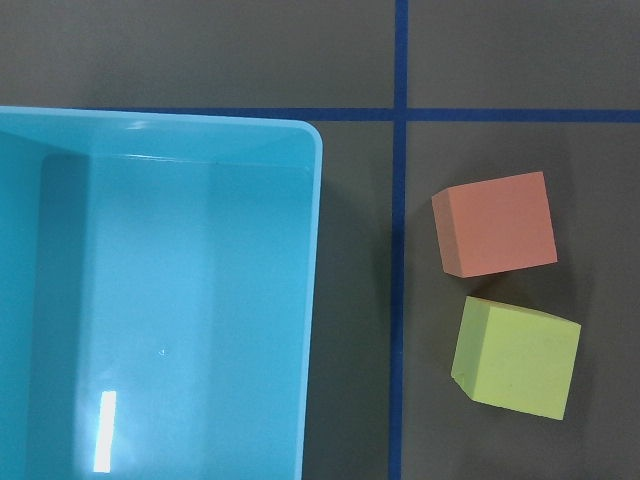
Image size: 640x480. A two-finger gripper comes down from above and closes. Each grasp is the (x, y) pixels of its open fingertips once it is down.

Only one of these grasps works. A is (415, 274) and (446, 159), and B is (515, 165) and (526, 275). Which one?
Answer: B

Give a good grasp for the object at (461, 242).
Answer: [[486, 286], [491, 165]]

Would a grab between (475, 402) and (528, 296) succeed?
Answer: Yes

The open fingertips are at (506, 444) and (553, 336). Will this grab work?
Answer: No

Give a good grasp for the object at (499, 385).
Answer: [[497, 412], [521, 291]]

